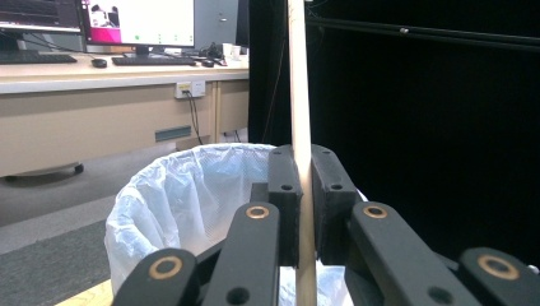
- distance camera to the light blue bag near (x=185, y=191) (m): 0.33
- depth to the spot at (x=45, y=254) (m): 1.23
- farther one between the spot at (x=270, y=73) and the spot at (x=466, y=190): spot at (x=270, y=73)
